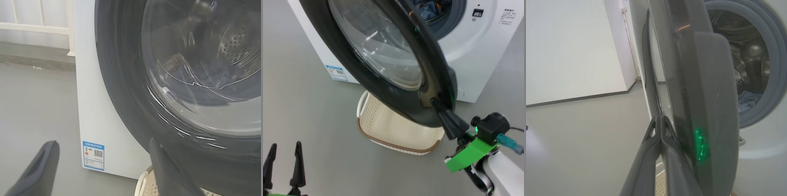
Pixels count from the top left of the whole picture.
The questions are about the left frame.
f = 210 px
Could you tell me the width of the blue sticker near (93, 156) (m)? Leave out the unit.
0.070

